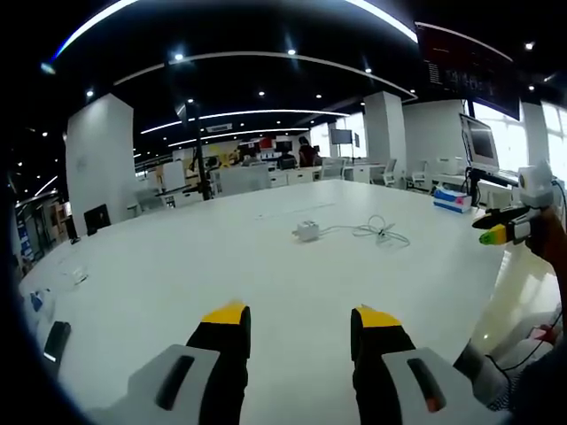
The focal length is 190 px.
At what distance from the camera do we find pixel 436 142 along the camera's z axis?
3.68 m

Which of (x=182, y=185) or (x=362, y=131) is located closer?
(x=182, y=185)

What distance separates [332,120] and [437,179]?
5.11 metres

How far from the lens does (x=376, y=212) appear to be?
1.804ft

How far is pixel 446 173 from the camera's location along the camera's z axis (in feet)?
5.75

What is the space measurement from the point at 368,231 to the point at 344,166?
112.98 inches

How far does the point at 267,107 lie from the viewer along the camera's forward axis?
4875 millimetres

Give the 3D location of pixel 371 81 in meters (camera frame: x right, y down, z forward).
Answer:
(1.800, -3.198, 3.267)

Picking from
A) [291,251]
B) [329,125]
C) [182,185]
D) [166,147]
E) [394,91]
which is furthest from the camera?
[329,125]

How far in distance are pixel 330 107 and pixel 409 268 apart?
6319 millimetres

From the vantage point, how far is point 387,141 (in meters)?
3.87

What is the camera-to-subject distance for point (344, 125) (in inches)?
244.86

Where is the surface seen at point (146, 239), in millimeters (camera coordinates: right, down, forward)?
(-524, 77, 502)

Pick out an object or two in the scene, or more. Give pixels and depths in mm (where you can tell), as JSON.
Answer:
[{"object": "white Type-C cable", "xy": [376, 230]}, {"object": "charger adapter", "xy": [307, 231], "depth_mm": 402}, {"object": "white table", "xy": [177, 266], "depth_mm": 335}, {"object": "dark phone-like slab", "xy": [55, 338]}]

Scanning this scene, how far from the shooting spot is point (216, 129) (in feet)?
16.41

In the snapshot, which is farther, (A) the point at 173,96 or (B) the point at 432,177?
(B) the point at 432,177

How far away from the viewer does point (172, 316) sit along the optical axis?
19.7cm

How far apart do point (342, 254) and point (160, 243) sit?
20.16 inches
